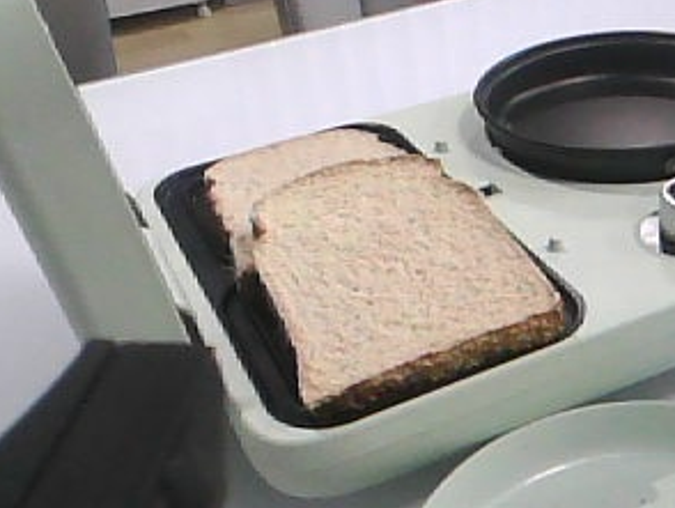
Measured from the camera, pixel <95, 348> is 4.4 inches away.
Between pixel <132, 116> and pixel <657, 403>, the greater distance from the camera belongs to pixel <132, 116>.
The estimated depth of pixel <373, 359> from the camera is 17.0 inches.
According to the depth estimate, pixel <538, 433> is 17.9 inches from the camera.
